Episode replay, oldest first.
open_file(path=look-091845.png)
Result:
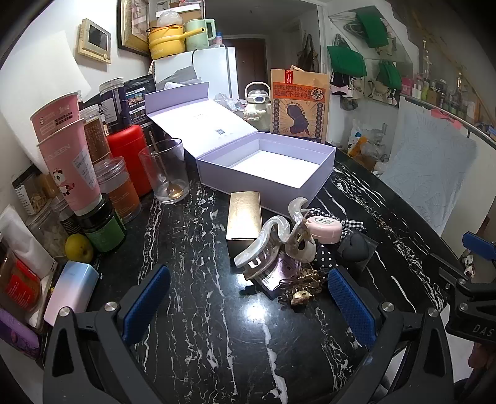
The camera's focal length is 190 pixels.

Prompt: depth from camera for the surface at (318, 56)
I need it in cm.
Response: 151.2 cm

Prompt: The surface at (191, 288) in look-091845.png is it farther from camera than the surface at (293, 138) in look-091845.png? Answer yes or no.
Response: No

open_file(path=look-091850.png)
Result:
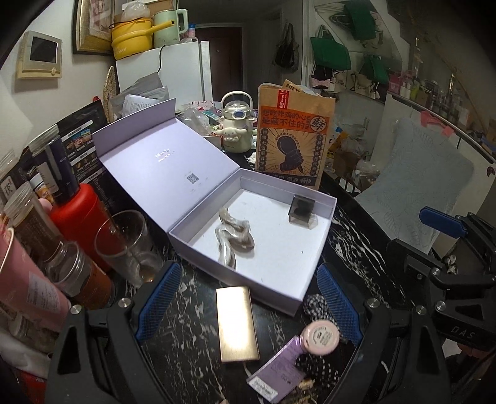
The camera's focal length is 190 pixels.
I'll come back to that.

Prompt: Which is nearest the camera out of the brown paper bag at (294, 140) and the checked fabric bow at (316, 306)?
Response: The checked fabric bow

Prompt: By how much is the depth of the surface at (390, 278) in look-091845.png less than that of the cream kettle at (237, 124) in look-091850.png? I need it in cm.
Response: 32.4 cm

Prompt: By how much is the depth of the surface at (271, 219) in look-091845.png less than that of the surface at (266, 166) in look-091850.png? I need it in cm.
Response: 18.1 cm

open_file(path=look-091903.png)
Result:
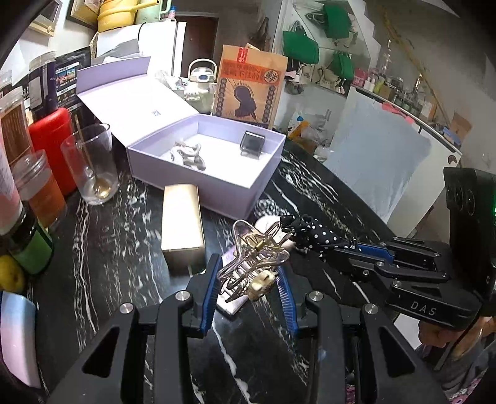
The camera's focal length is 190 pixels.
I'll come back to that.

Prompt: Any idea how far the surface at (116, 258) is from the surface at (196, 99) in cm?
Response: 52.3 cm

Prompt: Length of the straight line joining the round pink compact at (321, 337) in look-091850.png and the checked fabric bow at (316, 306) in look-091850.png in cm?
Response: 4.8 cm

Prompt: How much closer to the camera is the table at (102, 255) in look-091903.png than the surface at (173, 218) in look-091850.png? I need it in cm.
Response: 11.4 cm

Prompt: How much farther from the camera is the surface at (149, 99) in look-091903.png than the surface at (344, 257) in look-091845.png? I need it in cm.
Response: 13.0 cm

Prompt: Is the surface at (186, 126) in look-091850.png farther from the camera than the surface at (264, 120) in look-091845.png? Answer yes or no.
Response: No

